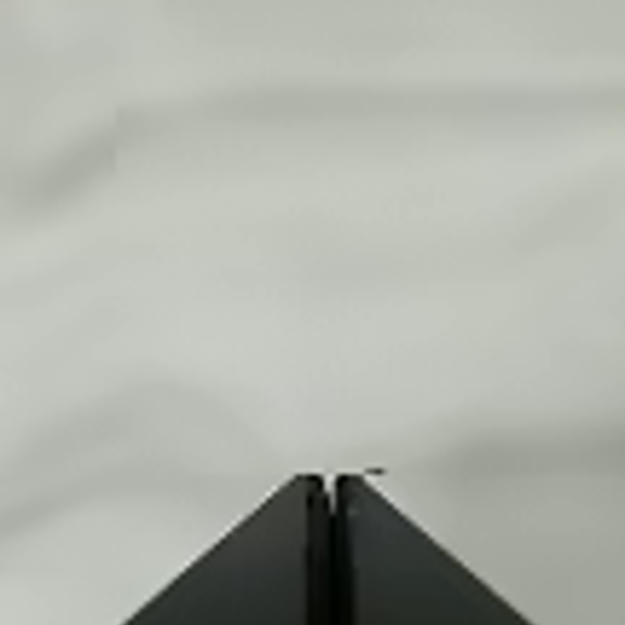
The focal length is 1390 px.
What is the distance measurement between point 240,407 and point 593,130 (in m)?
0.117

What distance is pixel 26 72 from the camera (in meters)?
0.260

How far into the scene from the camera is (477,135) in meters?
0.319

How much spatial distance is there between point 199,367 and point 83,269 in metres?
0.032

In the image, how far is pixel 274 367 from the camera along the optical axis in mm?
293

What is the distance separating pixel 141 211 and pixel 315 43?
54 mm

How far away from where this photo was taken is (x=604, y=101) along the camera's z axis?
0.341 m

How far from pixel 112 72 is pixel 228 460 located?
3.22 inches

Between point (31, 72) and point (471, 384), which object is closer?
point (31, 72)

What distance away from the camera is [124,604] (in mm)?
277

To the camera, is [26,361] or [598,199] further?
[598,199]

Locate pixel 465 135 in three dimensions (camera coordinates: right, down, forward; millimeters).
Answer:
(35, -40, 318)

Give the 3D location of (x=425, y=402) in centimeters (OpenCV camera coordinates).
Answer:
(2.6, 2.0, 31.5)

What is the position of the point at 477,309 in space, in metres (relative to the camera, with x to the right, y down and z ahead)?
(0.038, -0.001, 0.322)

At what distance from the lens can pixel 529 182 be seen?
0.329 m

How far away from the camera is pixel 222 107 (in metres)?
0.283

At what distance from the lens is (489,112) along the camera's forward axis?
1.053 ft

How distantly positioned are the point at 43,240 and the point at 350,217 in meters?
0.071

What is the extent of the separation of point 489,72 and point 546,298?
0.056m

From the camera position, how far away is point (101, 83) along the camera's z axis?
268mm
